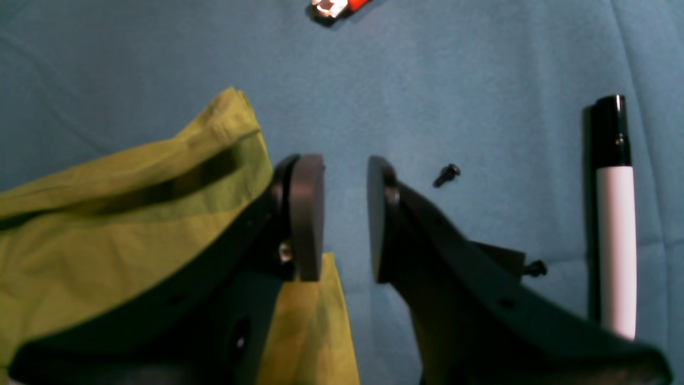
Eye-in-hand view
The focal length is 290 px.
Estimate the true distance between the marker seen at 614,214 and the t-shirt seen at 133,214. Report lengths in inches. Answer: 11.2 inches
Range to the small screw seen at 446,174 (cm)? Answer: 17.9 centimeters
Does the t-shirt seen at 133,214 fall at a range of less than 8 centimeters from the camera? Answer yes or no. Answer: no
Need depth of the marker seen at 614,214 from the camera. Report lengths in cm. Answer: 16.5 centimeters
